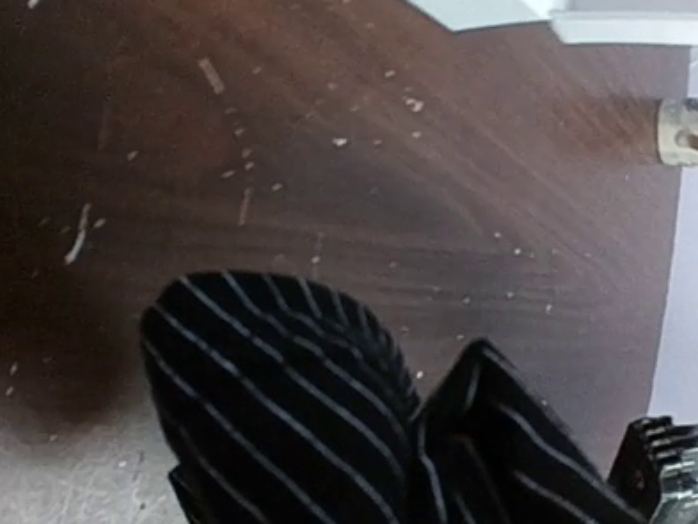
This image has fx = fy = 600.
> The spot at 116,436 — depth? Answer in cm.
About 16.2 centimetres from the camera.
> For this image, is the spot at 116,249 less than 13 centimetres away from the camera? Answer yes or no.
no
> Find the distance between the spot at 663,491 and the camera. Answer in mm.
Somewhere near 173 millimetres.
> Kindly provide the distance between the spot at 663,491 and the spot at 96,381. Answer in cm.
That's roughly 18.5 centimetres.
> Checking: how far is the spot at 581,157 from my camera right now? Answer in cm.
40.7 centimetres or so.
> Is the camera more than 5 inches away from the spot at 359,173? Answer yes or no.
yes
